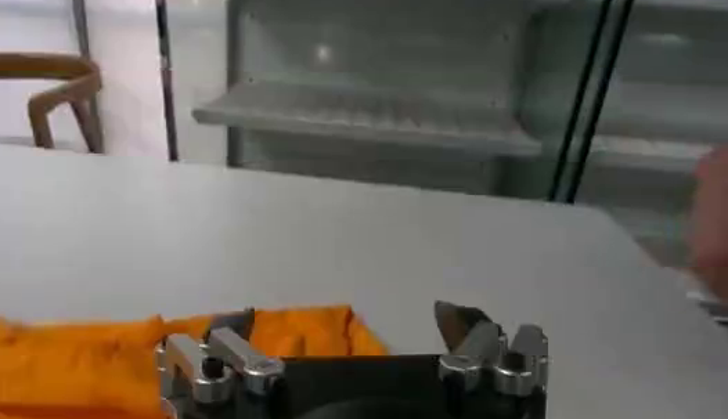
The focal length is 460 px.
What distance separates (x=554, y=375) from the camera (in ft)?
1.099

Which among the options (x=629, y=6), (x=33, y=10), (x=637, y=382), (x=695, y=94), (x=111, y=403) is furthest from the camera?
(x=33, y=10)

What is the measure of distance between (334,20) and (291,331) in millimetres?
1262

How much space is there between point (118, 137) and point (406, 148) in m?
1.238

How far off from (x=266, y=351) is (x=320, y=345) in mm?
39

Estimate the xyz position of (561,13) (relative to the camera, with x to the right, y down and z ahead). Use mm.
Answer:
(486, -485, 1166)

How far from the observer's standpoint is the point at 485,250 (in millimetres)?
499

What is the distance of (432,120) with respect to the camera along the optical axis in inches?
49.86

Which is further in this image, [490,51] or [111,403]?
[490,51]

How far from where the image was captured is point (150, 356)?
0.966ft

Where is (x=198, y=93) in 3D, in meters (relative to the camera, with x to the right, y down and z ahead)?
(-0.466, -0.326, 1.268)

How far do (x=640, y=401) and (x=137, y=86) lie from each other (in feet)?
6.348

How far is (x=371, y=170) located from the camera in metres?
1.563

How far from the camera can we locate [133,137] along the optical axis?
1.876 m

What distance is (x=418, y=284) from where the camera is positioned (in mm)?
426

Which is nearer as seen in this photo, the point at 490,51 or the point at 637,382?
the point at 637,382

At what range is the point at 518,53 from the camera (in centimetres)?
140.7

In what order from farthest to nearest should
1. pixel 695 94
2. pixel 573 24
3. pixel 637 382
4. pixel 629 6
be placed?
pixel 695 94, pixel 573 24, pixel 629 6, pixel 637 382

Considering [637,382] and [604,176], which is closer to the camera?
[637,382]

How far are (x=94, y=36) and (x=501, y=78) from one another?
1520 millimetres

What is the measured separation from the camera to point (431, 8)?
1.377 meters

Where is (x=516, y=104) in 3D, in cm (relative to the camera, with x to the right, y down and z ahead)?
(46.9, -32.3, 144.7)

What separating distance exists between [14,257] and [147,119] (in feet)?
5.259
